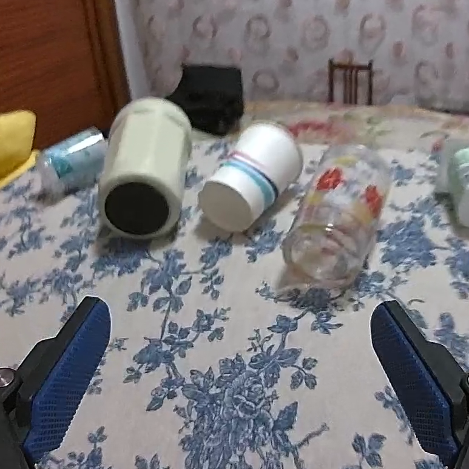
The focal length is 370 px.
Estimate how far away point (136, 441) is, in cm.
15.5
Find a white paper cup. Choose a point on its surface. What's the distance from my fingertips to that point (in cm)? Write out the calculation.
Where the fingertips would meet: pixel (243, 303), depth ≈ 12.9 cm
White paper cup: pixel (266, 161), depth ≈ 30.0 cm
Forward = object depth − fingertip depth = 30.0 − 12.9 = 17.1 cm
Right of the fingertips ≈ 1.9 cm
Down from the fingertips ≈ -6.8 cm
Straight-line distance = √(forward² + right² + down²) = √(17.1² + 1.9² + (-6.8)²) = 18.5 cm
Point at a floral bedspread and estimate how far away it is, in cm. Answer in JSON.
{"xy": [238, 443], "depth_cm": 15.4}
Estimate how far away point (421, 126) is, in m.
1.155
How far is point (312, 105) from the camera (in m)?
1.412
